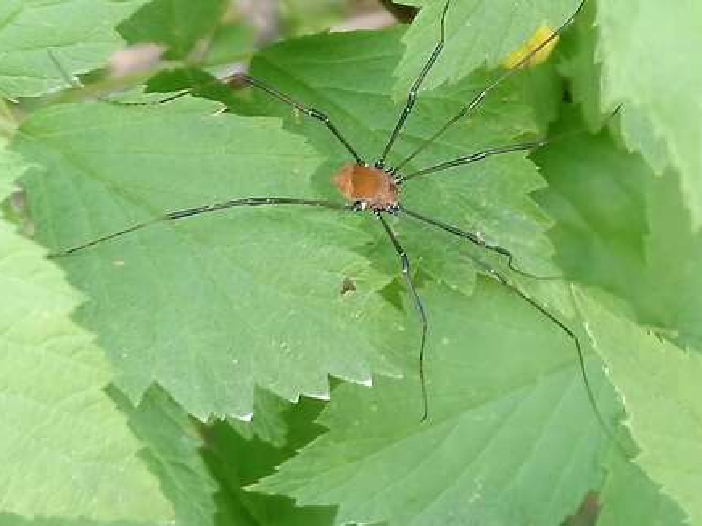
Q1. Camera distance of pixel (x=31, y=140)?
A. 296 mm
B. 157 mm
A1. B

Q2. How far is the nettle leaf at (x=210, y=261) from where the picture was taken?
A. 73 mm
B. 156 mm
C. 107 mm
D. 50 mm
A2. B

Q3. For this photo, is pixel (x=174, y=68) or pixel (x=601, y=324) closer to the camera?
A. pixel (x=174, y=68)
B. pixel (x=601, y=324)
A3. B

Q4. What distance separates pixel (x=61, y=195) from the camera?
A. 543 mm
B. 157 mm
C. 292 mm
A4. B

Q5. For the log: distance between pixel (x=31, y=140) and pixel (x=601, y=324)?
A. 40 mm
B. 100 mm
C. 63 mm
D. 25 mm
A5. C

